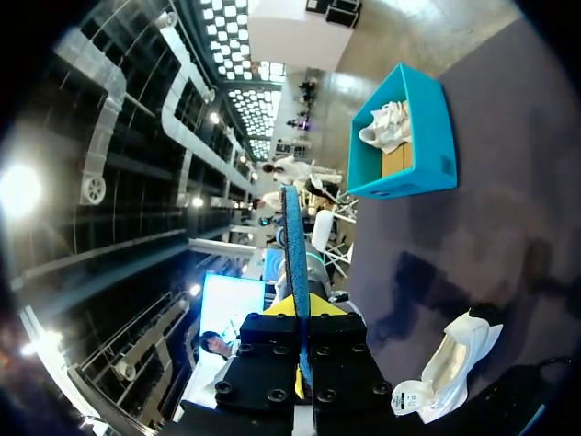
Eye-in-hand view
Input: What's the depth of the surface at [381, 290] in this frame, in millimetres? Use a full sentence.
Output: The distance between the lens and the surface at [381, 290] is 584 millimetres.
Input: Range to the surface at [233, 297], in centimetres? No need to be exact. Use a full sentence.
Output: The depth of the surface at [233, 297] is 177 centimetres.
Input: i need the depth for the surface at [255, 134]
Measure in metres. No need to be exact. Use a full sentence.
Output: The camera is separated from the surface at [255, 134] by 7.43 metres.
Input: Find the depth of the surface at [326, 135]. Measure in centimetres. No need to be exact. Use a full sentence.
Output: The surface at [326, 135] lies at roughly 479 centimetres from the camera.
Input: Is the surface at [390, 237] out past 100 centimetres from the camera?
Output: No
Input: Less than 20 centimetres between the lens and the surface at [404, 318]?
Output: No
